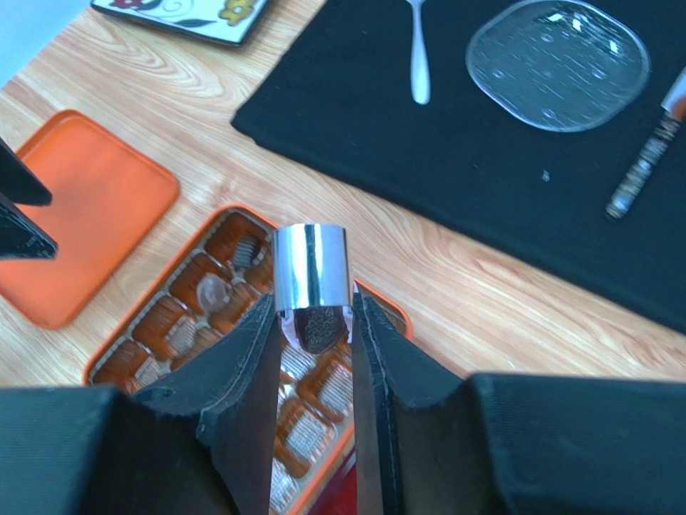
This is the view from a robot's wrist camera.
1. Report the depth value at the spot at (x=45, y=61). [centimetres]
51.9
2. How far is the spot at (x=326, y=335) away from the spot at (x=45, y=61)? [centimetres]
57.5
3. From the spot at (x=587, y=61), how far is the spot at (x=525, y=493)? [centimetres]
51.4
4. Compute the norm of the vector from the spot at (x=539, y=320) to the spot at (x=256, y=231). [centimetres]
23.7
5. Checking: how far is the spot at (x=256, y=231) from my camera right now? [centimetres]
37.5
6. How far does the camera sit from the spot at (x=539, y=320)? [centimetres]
37.5
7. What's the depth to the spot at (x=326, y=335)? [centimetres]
13.7
